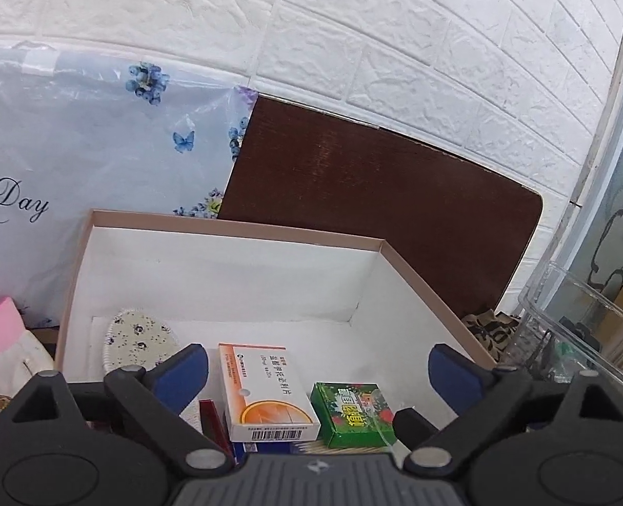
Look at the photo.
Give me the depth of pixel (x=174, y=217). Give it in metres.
0.31 m
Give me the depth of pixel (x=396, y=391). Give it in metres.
0.37 m
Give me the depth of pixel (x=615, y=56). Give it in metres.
0.52 m
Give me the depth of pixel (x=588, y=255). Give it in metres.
0.79 m
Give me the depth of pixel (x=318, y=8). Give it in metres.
0.30 m
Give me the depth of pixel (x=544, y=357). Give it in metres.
0.43 m
